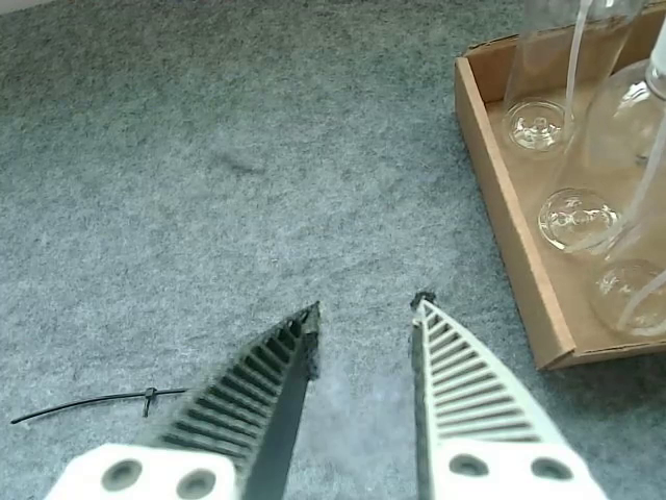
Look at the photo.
> What depth does the camera see the surface at [240, 127] at? Tell me briefly.
The surface at [240, 127] lies at roughly 0.294m from the camera.
> Could you estimate how far the surface at [500, 184] is from the camera? Use a full sentence.
Looking through the camera, the surface at [500, 184] is about 0.206m away.
> Can you see whether the surface at [464, 20] or the surface at [53, 363] is farther from the camera? Use a full sentence.
Comparing the surface at [464, 20] with the surface at [53, 363], the object at greater depth is the surface at [464, 20].
> Need depth of the surface at [9, 266] from the camera. Tell me briefly.
From the lens, the surface at [9, 266] is about 0.285m away.
> How far away from the viewer does the surface at [214, 150] sit? Use a full sentence.
The camera sees the surface at [214, 150] at a depth of 0.291m.
> Estimate how far from the lens the surface at [62, 363] is. Use a full sentence.
Along the camera's viewing axis, the surface at [62, 363] is 0.254m out.
